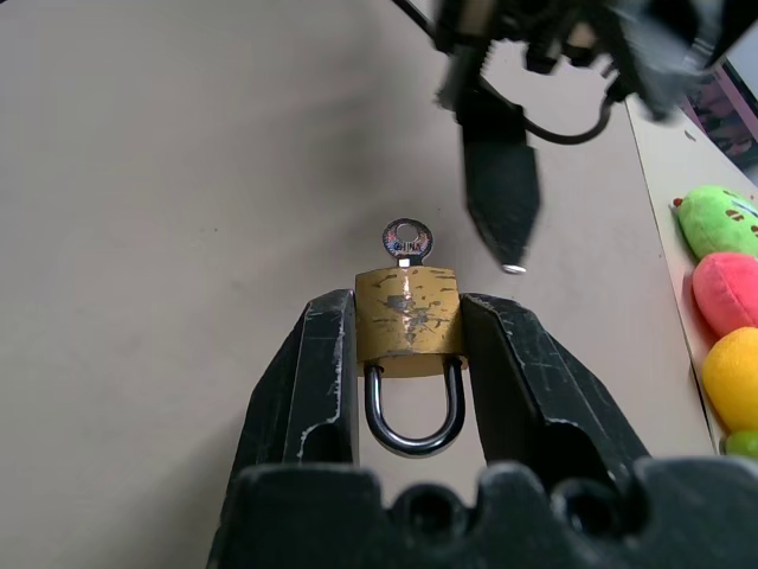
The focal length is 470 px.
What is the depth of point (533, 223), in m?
0.168
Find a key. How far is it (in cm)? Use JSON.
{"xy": [405, 240], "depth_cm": 12.3}
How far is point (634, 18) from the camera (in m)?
0.115
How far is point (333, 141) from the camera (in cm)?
21.7
